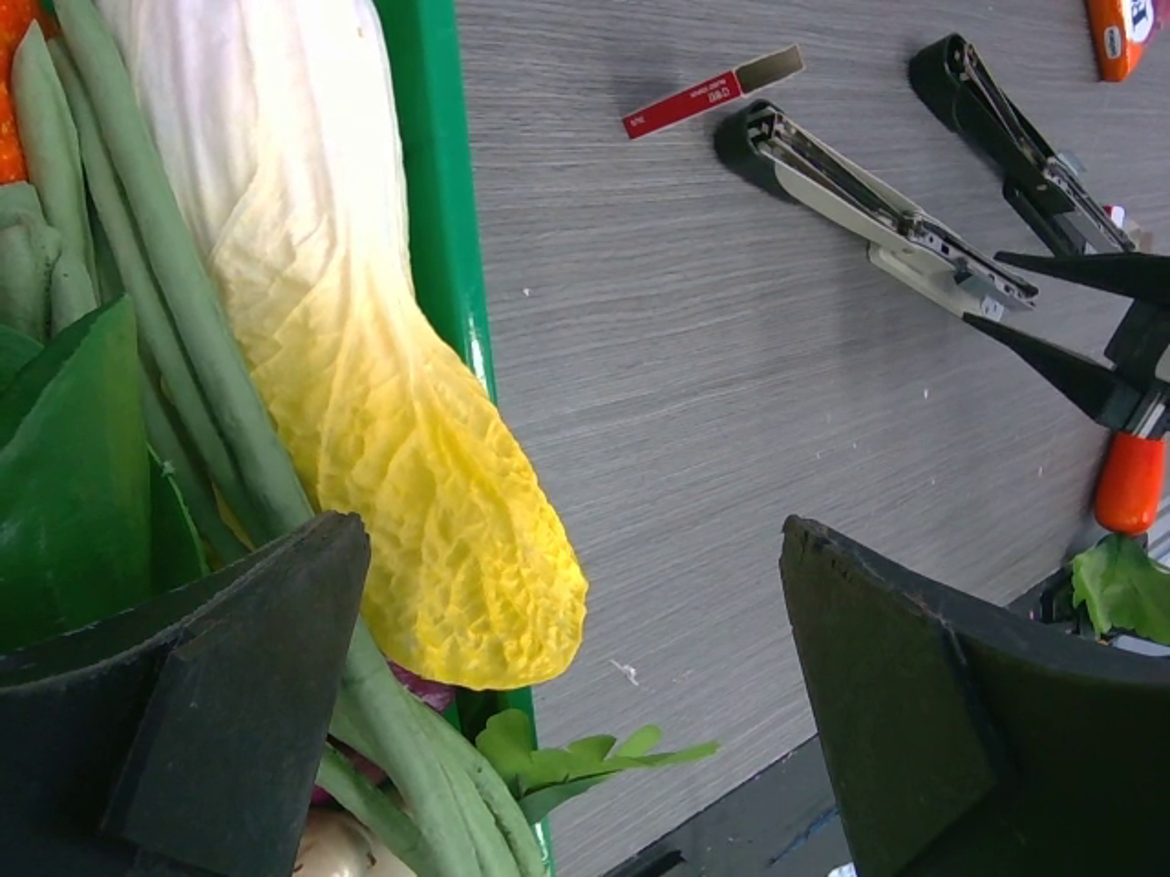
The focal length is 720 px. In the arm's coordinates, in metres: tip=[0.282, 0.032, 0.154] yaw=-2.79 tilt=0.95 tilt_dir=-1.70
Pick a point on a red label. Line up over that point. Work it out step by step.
Red label: at (721, 90)
Spot straight below the gripper: (486, 504)
Offset right in the picture: about 0.118 m
Offset up in the picture: about 0.143 m
Picture right, in the arm's axes = (cos(yaw), sin(yaw)) = (cos(-2.79), sin(-2.79)) = (-0.939, -0.344)
Picture up, in the arm's axes = (-sin(yaw), cos(yaw)) = (0.344, -0.939)
Move = offset right * picture right + offset up * picture up = 0.118 * (-0.939, -0.344) + 0.143 * (0.344, -0.939) = (-0.062, -0.175) m
Goal = tip + move = (0.282, 0.032) + (-0.062, -0.175) = (0.220, -0.143) m
Distance to move = sqrt((-0.062)^2 + (-0.175)^2) = 0.186 m
Lined up before the move (within 0.02 m)? 0.186 >= 0.02, so no
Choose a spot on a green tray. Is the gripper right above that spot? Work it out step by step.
Green tray: at (421, 26)
Spot straight below the gripper: (486, 504)
Offset right in the picture: about -0.002 m
Offset up in the picture: about 0.134 m
Picture right, in the arm's axes = (cos(yaw), sin(yaw)) = (cos(-2.79), sin(-2.79)) = (-0.939, -0.344)
Picture up, in the arm's axes = (-sin(yaw), cos(yaw)) = (0.344, -0.939)
Move = offset right * picture right + offset up * picture up = -0.002 * (-0.939, -0.344) + 0.134 * (0.344, -0.939) = (0.048, -0.125) m
Goal = tip + move = (0.282, 0.032) + (0.048, -0.125) = (0.330, -0.093) m
Distance to move = sqrt(0.048^2 + (-0.125)^2) = 0.134 m
Lined up (within 0.02 m)? 0.134 >= 0.02, so no
